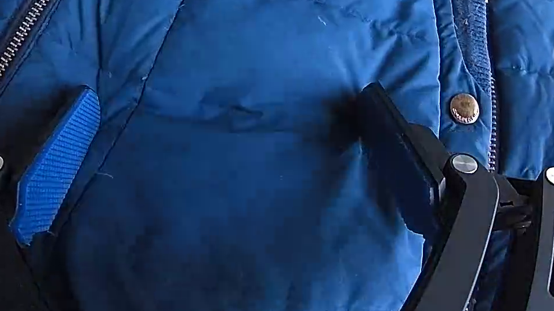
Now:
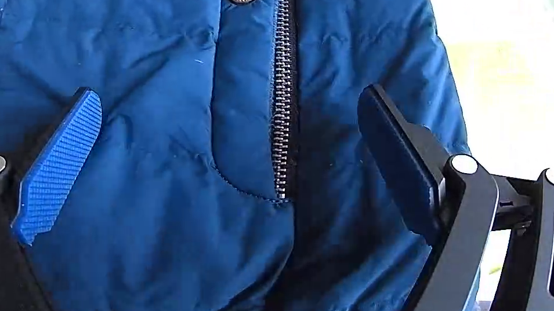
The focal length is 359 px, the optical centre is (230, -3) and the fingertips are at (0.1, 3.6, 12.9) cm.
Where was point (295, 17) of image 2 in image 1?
[501, 143]
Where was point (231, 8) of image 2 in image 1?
[453, 127]
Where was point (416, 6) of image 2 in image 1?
out of view
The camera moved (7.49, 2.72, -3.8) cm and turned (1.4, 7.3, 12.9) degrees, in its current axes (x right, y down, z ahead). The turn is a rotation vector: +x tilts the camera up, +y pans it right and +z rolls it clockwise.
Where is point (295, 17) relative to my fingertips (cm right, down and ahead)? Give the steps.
Match in image 1: (501, 143)
Lens distortion: too large to triangulate
Estimated depth ≈ 14.5 cm
Right of the camera = (x − centre x) × depth ÷ focal length = (295 − 230) × 14.5 ÷ 359 = 2.6 cm
Down from the camera = (y − centre y) × depth ÷ focal length = (17 − (-3)) × 14.5 ÷ 359 = 0.8 cm
From the fingertips = (right, down, depth) − fingertips = (2.6, 0.8, 14.5) − (0.1, 3.6, 12.9) = (2.5, -2.8, 1.6) cm
Between the fingers? no
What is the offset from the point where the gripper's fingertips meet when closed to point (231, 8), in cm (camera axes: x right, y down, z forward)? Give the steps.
Match in image 1: (453, 127)
Lens distortion: too large to triangulate
Estimated depth ≈ 14.8 cm
Right of the camera = (x − centre x) × depth ÷ focal length = (231 − 230) × 14.8 ÷ 359 = 0.0 cm
Down from the camera = (y − centre y) × depth ÷ focal length = (8 − (-3)) × 14.8 ÷ 359 = 0.5 cm
From the fingertips = (right, down, depth) − fingertips = (0.0, 0.5, 14.8) − (0.1, 3.6, 12.9) = (-0.1, -3.1, 1.9) cm
Between the fingers? no
